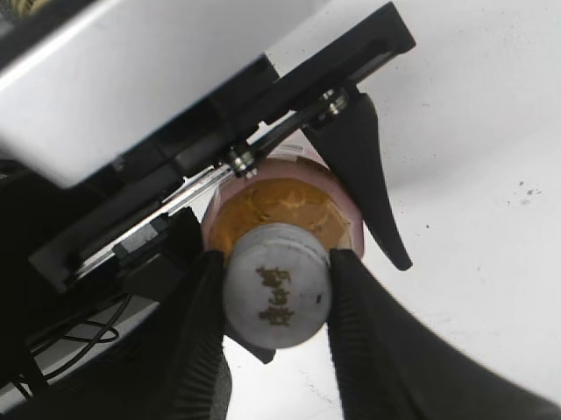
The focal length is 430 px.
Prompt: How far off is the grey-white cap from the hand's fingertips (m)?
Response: 0.014 m

